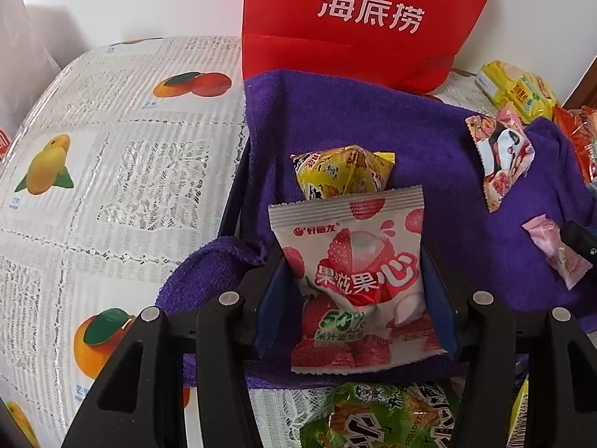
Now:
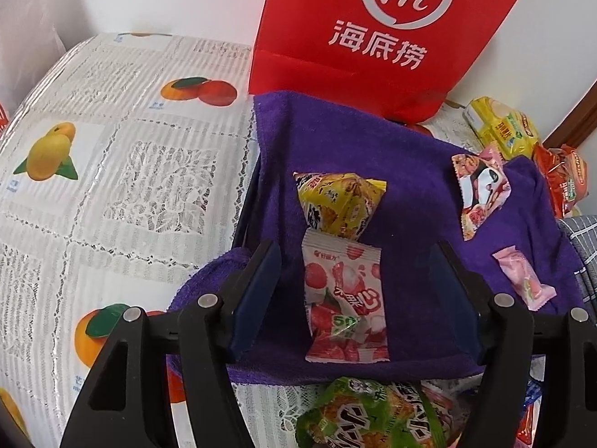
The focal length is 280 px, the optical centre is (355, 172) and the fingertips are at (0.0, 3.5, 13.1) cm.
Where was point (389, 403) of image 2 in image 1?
[407, 411]
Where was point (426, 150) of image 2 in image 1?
[438, 117]
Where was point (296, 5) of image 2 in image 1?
out of view
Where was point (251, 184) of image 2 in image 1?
[240, 166]
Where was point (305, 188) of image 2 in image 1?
[304, 168]
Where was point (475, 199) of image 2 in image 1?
[497, 165]
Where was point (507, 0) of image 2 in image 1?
out of view
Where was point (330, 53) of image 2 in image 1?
[322, 26]
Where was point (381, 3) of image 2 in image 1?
out of view
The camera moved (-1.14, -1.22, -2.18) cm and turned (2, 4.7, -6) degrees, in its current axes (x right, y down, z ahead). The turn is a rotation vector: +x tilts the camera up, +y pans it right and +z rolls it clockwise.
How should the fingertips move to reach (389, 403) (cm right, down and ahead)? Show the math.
Same point in image 1: (407, 411)
Lens distortion: too large to triangulate
Depth by eye ≈ 9.3 cm
Right of the camera ≈ 1.5 cm
Down from the camera ≈ 10.4 cm
From the fingertips = (right, down, depth) - fingertips = (1.5, 10.4, 9.3) - (0.0, 3.5, 13.1) = (1.5, 6.9, -3.8) cm
Would the fingertips close on that exact spot? no
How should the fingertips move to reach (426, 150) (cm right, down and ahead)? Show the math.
Same point in image 1: (438, 117)
Lens distortion: too large to triangulate
Depth by eye ≈ 26.6 cm
Right of the camera ≈ 6.9 cm
Down from the camera ≈ -2.2 cm
From the fingertips = (right, down, depth) - fingertips = (6.9, -2.2, 26.6) - (0.0, 3.5, 13.1) = (6.9, -5.7, 13.5) cm
Would the fingertips close on that exact spot? no
